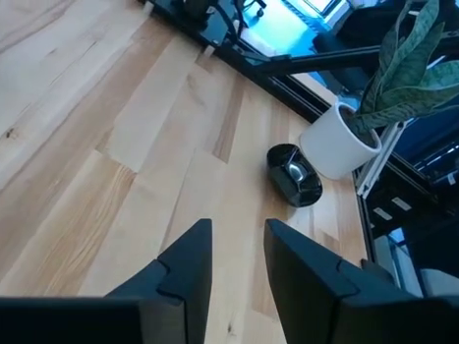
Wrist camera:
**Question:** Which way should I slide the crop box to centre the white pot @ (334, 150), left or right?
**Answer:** Right.

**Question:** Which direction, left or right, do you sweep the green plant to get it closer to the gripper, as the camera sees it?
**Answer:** Left.

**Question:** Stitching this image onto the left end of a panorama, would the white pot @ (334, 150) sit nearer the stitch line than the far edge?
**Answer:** Yes.

